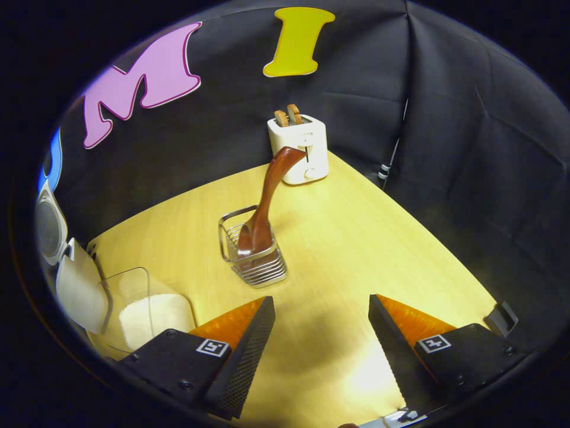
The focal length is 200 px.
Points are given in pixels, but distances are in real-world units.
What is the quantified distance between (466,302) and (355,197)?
0.35 metres

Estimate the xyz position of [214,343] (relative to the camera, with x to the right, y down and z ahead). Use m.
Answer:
(-0.039, 0.071, 0.070)

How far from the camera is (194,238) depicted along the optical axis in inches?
16.22

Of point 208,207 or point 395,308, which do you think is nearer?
point 395,308

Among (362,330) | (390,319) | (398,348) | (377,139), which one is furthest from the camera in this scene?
(377,139)

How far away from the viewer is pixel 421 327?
0.227 ft

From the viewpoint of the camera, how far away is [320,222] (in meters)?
0.38

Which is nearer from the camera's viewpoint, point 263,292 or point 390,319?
point 390,319

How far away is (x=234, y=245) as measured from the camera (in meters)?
0.28

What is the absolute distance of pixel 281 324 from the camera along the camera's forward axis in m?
0.24

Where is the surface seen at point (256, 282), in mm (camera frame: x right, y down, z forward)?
(-46, 117, 276)

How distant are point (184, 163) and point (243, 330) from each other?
54.3 cm

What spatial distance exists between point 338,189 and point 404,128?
385 mm

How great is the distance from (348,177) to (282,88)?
344mm

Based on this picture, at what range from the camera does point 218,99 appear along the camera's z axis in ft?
1.26

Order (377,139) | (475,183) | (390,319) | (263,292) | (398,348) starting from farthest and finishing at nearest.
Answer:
(377,139) → (475,183) → (263,292) → (390,319) → (398,348)

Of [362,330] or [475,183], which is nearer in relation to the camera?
[362,330]

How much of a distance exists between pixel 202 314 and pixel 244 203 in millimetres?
310

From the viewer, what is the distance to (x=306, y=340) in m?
0.21

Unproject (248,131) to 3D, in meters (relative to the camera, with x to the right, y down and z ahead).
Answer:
(-0.113, -0.269, 0.502)

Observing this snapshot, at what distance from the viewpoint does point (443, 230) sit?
500 mm

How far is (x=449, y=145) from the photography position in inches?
14.82

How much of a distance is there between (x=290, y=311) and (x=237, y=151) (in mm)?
498
